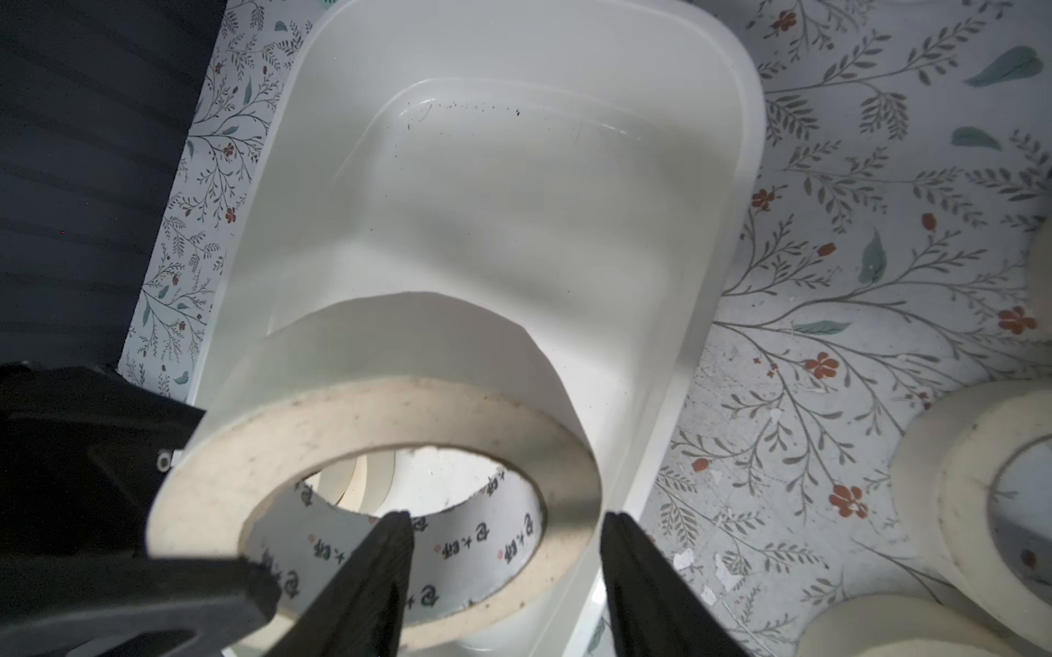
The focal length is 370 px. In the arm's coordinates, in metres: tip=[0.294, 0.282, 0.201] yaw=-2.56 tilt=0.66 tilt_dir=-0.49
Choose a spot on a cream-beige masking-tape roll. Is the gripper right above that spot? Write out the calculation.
Cream-beige masking-tape roll: pixel (407, 370)
Where the gripper would land: (533, 506)
Offset right in the image ≈ -0.015 m
Offset up in the image ≈ 0.039 m
Image right, in the arm's axes = (cos(yaw), sin(yaw)) = (cos(-2.56), sin(-2.56)) = (-0.836, -0.549)
Image up, in the arm's axes = (-sin(yaw), cos(yaw)) = (0.549, -0.836)
Move = offset right × image right + offset up × image up = -0.015 × (-0.836, -0.549) + 0.039 × (0.549, -0.836) = (0.034, -0.024) m
New position = tip + move = (0.294, 0.282) + (0.034, -0.024) = (0.328, 0.258) m
Distance to move = √(0.034² + (-0.024)²) = 0.042 m
Lined up (within 0.02 m)? 0.042 ≥ 0.02, so no
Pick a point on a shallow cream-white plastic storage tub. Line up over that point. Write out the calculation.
Shallow cream-white plastic storage tub: pixel (513, 154)
Where the gripper would land: (533, 506)
Offset right in the image ≈ -0.068 m
Offset up in the image ≈ 0.205 m
Image right, in the arm's axes = (cos(yaw), sin(yaw)) = (cos(-2.56), sin(-2.56)) = (-0.836, -0.549)
Image up, in the arm's axes = (-sin(yaw), cos(yaw)) = (0.549, -0.836)
Move = offset right × image right + offset up × image up = -0.068 × (-0.836, -0.549) + 0.205 × (0.549, -0.836) = (0.169, -0.134) m
New position = tip + move = (0.294, 0.282) + (0.169, -0.134) = (0.463, 0.148) m
Distance to move = √(0.169² + (-0.134)²) = 0.216 m
Already lined up (within 0.02 m)? 0.216 ≥ 0.02, so no
